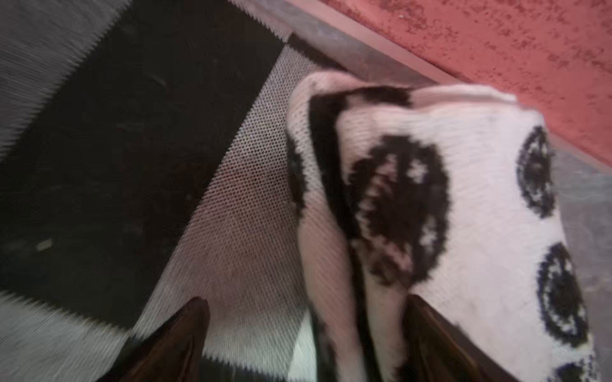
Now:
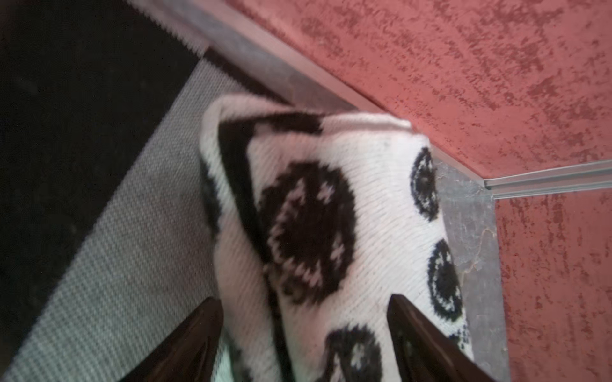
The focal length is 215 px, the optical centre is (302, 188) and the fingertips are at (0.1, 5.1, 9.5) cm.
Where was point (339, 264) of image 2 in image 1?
[431, 252]
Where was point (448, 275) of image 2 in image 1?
[567, 288]
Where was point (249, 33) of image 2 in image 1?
[326, 17]
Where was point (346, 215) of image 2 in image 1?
[439, 198]
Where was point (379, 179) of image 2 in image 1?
[479, 160]
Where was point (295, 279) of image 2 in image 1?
[386, 259]
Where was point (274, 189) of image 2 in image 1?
[365, 162]
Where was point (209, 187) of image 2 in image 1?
[296, 163]
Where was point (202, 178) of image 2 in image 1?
[289, 154]
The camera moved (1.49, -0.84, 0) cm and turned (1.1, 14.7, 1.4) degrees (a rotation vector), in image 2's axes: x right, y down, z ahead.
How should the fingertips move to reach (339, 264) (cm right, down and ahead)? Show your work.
Same point in image 1: (431, 252)
Lens distortion: small
Without the rotation = (431, 252) rotated by (-1.1, -14.7, -1.4) degrees = (367, 247)
Parallax in x = 367 - 339 = 28 px
Pixels from centre = 367 - 302 = 65 px
Depth = (focal length * move right - pixels from centre * move ahead) / parallax = (215 * 1.49 - 65 * 0) / 28 = (320.35 - 0) / 28 = 320.35 / 28 = 11.4 cm
Right of the camera ~ 1.9 cm
Down from the camera ~ 3.8 cm
Offset = (right, down, depth) - fingertips = (1.9, 3.8, 11.4) - (0.1, 5.1, 9.5) = (1.8, -1.3, 1.9) cm
Would the fingertips close on that exact spot? no
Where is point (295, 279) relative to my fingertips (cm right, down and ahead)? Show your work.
Same point in image 1: (386, 259)
Lens distortion: small
Without the rotation = (386, 259) rotated by (-1.1, -14.7, -1.4) degrees = (329, 258)
Parallax in x = 329 - 295 = 34 px
Pixels from centre = 329 - 302 = 27 px
Depth = (focal length * move right - pixels from centre * move ahead) / parallax = (215 * 1.49 - 27 * 0) / 34 = (320.35 - 0) / 34 = 320.35 / 34 = 9.4 cm
Right of the camera ~ -0.3 cm
Down from the camera ~ 3.8 cm
Offset = (right, down, depth) - fingertips = (-0.3, 3.8, 9.4) - (0.1, 5.1, 9.5) = (-0.4, -1.3, -0.1) cm
Would the fingertips close on that exact spot? maybe
